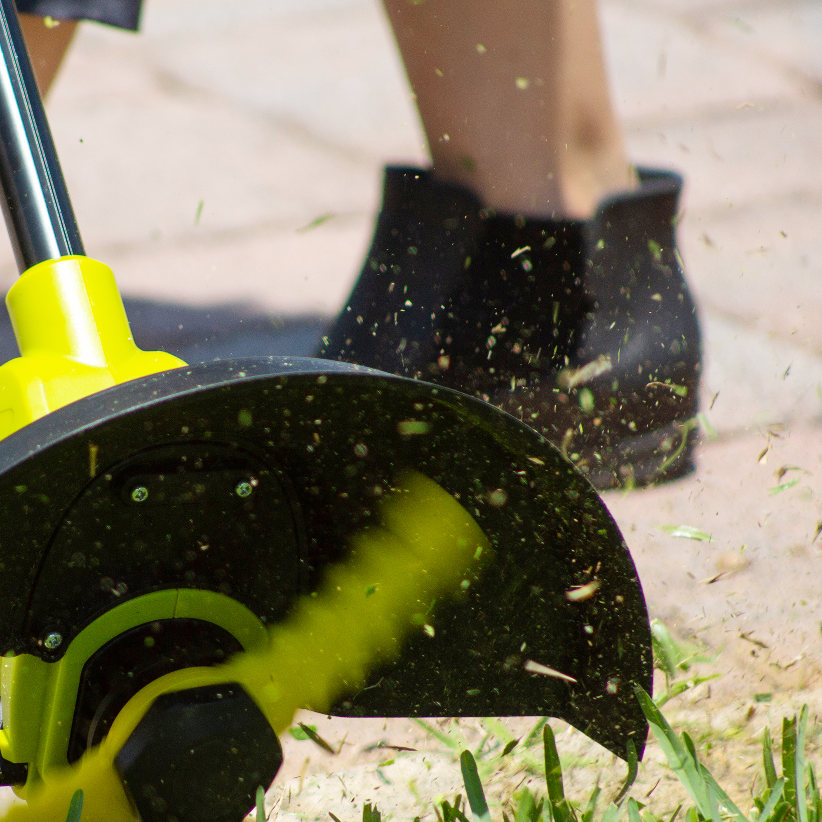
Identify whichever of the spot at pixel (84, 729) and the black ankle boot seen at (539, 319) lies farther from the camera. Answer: The black ankle boot seen at (539, 319)
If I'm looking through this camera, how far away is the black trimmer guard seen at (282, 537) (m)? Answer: 0.734 meters
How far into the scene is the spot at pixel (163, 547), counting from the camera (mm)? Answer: 717 millimeters
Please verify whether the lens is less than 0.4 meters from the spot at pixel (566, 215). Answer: No
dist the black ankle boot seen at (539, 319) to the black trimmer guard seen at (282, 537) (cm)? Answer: 35.4 centimeters
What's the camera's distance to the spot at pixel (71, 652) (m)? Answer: 0.710 meters
